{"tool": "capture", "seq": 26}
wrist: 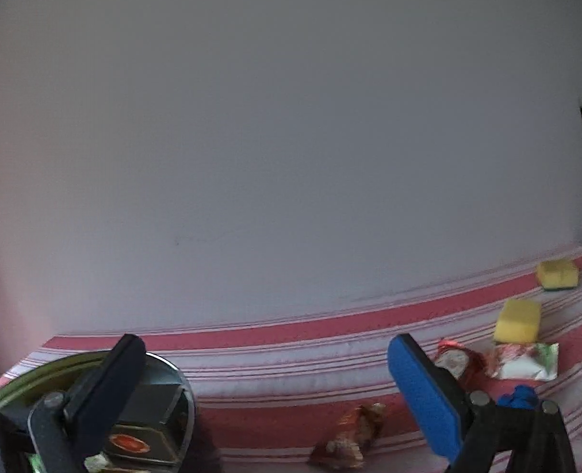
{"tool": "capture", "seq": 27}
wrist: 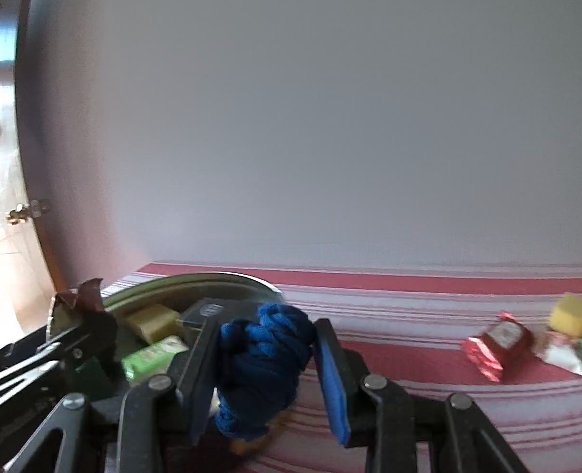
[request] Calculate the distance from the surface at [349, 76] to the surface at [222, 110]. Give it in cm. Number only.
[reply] 23.0
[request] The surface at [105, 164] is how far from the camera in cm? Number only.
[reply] 62.0
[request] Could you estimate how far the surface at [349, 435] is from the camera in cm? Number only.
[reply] 6.2
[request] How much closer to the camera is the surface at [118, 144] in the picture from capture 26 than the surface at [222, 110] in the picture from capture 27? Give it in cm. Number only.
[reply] 8.6
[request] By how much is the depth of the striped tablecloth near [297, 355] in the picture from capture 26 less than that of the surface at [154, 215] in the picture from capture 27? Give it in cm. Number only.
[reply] 28.1
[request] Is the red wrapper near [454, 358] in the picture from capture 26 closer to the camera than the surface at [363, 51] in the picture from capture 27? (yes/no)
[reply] Yes
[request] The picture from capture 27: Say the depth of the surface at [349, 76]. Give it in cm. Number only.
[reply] 39.4
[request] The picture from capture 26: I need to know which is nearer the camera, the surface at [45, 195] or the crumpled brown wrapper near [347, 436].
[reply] crumpled brown wrapper near [347, 436]
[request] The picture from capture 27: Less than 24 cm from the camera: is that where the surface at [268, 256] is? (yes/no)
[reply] No
